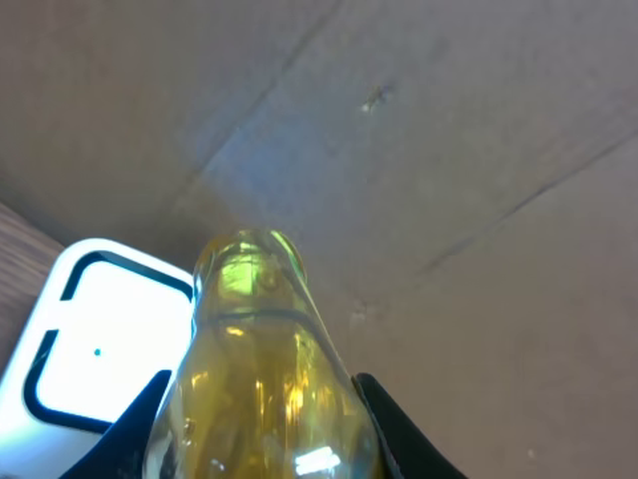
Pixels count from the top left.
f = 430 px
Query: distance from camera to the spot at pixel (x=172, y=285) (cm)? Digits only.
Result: 23.3
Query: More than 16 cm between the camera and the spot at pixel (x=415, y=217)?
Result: yep
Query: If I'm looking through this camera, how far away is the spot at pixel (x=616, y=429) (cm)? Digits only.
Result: 32.9
